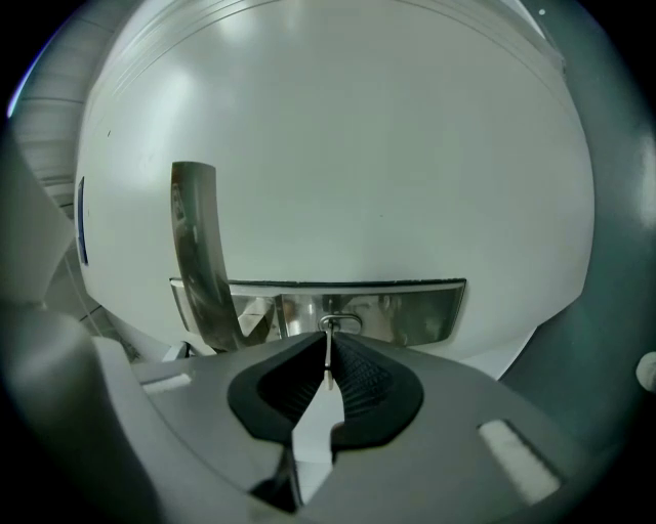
camera range to the shiny lock plate at (409, 311)	12.8 cm
closer to camera (the thin metal key at (328, 357) vs pixel (361, 271))	The thin metal key at (328, 357)
viewer distance to pixel (356, 363)	6.1 cm
depth of pixel (364, 282)	12.6 cm
